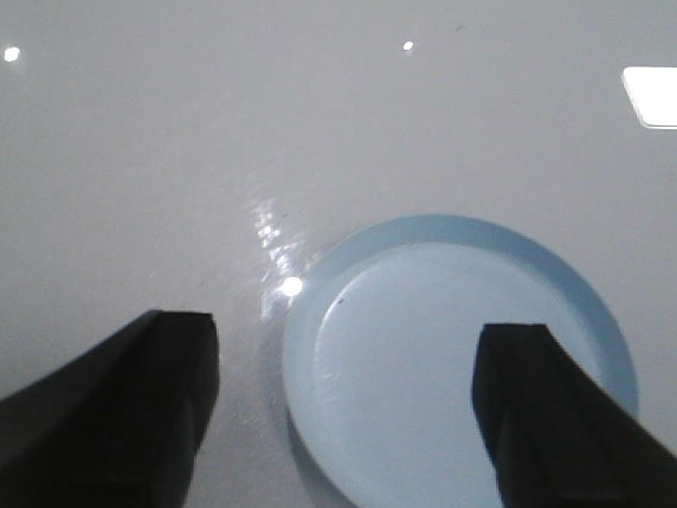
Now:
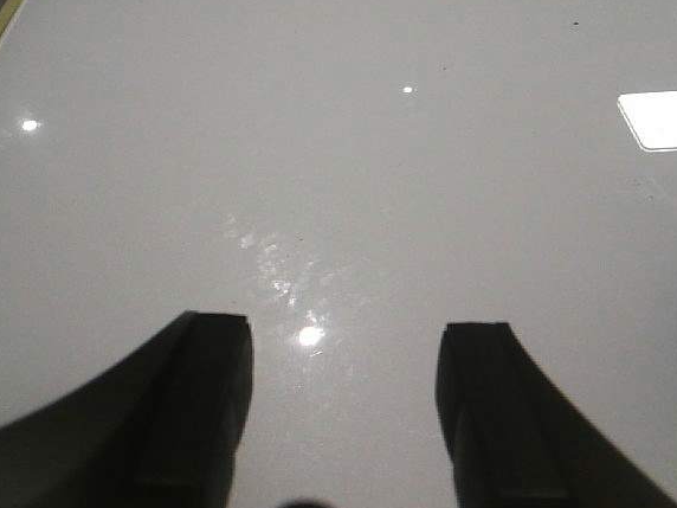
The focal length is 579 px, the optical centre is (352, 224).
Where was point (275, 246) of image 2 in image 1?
[255, 219]
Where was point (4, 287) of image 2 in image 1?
out of view
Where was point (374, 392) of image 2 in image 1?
[357, 404]
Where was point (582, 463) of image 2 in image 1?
on the gripper
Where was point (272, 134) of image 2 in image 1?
[263, 84]
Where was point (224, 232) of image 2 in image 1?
[197, 197]
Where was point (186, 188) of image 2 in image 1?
[157, 141]
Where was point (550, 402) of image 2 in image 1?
on the gripper
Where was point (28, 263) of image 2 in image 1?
out of view
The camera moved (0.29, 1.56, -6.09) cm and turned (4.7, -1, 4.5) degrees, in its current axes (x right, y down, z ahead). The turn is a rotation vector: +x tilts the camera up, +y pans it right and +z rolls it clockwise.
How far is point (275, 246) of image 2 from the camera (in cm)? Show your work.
Same point in image 1: (255, 219)
Lens distortion: small
With the camera's turn undone = (255, 219) rotated by (-4.7, 1, -4.5) degrees = (267, 274)
Shift in y = 274 - 246 = 28 px
Pixels from centre = 274 - 224 = 50 px
Depth = (focal length · move down - pixels from centre · move ahead) / shift = (579 · 1.56 - 50 · (-6.09)) / 28 = (903.24 - (-304.5)) / 28 = 1207.74 / 28 = 43.1 cm
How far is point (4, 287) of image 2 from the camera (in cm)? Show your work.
Same point in image 1: out of view, so can't triangulate
Estimated depth ≈ 42.5 cm
